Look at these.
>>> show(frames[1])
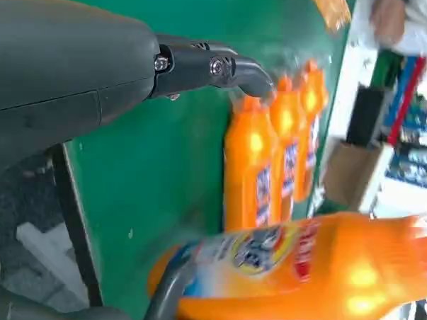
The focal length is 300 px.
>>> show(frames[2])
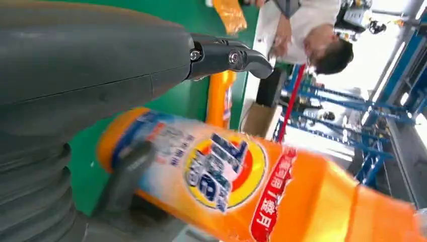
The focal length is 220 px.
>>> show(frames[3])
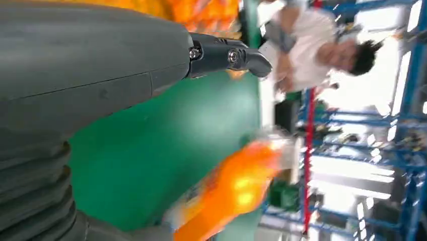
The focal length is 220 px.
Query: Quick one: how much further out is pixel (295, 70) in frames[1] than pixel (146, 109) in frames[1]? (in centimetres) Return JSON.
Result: {"estimate_cm": 28.1}
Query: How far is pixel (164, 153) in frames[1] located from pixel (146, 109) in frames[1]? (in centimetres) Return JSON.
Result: {"estimate_cm": 6.1}
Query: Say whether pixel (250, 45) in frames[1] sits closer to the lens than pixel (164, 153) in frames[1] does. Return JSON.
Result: {"estimate": false}
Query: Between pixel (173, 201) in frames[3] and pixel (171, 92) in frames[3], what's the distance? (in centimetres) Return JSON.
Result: {"estimate_cm": 22.7}
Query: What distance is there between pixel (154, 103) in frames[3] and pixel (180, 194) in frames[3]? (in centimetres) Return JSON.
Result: {"estimate_cm": 21.7}
